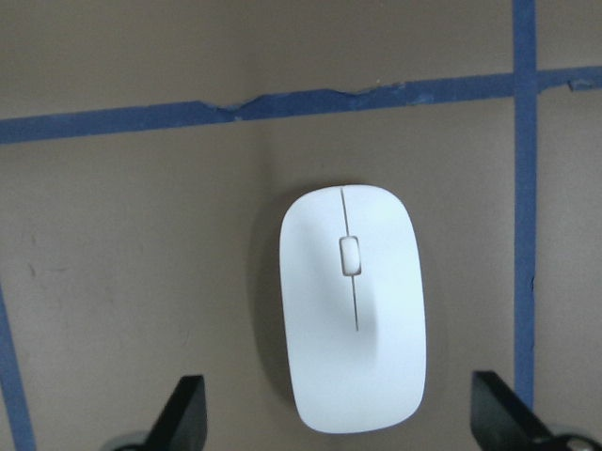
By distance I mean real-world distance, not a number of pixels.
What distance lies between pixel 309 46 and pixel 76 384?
0.600 ft

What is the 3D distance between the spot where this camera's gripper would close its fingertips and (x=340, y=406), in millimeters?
30

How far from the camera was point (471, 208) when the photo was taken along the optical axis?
0.19 metres

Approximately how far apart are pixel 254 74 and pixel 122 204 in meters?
0.08

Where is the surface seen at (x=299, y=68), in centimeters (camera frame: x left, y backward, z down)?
(0.1, -17.9, -6.4)

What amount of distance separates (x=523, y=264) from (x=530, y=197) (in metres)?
0.03

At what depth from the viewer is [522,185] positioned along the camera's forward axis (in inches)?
7.53

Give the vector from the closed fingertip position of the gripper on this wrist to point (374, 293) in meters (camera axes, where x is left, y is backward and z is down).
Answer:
(-0.017, -0.013, -0.031)

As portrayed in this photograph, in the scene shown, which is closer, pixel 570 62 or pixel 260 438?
pixel 570 62

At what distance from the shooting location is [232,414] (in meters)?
0.21

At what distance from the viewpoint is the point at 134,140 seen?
18.2cm

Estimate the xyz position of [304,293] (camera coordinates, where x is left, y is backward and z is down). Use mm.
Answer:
(-1, -173, 27)

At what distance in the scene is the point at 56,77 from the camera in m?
0.18

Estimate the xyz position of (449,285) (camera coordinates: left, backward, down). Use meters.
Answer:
(-0.066, -0.199, 0.027)

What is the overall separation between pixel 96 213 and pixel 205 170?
0.05 m

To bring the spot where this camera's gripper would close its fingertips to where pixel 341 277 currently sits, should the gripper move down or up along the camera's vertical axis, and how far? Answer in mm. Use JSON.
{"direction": "up", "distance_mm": 37}

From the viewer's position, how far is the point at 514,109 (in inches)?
7.28

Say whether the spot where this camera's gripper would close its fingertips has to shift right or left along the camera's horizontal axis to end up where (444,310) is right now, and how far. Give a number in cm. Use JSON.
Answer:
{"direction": "right", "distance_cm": 5.3}

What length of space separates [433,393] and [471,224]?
0.273 ft

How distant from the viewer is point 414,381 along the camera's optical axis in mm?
182

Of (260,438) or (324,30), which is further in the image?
(260,438)

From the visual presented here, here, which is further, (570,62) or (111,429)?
(111,429)

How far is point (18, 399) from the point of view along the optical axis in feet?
0.66

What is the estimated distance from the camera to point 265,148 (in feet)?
0.60
